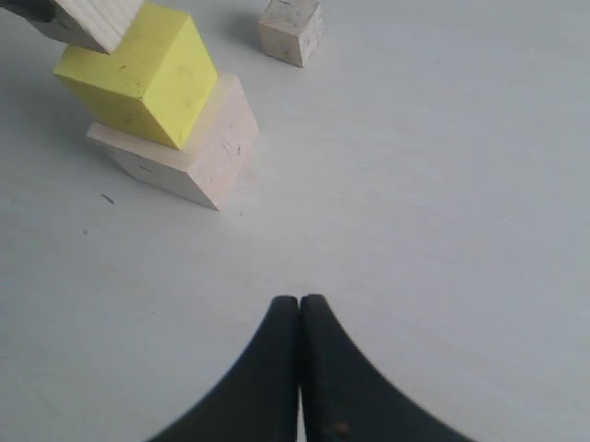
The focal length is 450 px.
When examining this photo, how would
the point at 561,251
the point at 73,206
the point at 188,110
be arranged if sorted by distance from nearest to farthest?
the point at 188,110 < the point at 561,251 < the point at 73,206

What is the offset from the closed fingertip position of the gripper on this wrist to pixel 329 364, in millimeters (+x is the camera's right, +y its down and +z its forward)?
(5, -5, -39)

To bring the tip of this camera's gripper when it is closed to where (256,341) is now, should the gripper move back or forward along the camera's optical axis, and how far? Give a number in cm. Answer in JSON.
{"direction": "back", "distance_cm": 3.0}

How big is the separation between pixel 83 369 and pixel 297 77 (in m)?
0.290

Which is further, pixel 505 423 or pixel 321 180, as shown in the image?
pixel 321 180

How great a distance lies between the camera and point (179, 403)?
0.320 meters

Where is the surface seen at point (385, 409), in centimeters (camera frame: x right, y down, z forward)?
(1.3, 3.0, 6.7)

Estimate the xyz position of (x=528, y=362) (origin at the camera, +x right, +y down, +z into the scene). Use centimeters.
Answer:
(15.4, 10.4, 30.2)

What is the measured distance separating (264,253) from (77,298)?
0.491ft

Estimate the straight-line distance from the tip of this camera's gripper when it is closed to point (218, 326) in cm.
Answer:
23.0

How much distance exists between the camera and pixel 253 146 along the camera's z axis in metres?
0.385

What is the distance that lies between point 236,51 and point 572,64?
28.6 cm

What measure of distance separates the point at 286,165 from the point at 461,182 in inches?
5.44

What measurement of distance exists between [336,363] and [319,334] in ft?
0.036

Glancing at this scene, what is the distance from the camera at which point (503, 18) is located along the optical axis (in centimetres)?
39.9

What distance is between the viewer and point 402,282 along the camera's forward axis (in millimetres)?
330

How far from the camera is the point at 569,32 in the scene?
0.386 m

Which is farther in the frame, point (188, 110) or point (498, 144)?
point (498, 144)

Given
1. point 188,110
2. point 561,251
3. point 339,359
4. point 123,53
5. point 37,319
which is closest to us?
point 339,359

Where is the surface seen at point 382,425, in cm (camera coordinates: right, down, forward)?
(1.2, 3.0, 6.2)

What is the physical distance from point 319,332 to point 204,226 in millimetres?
283

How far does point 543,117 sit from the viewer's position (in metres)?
0.362

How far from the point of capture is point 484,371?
30.3 centimetres

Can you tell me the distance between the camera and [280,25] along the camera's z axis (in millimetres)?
375

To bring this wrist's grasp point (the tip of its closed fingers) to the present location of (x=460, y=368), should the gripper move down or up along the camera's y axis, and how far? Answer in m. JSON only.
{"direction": "down", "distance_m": 0.076}

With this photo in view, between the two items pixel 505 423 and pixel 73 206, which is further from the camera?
pixel 73 206

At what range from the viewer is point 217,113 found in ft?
1.001
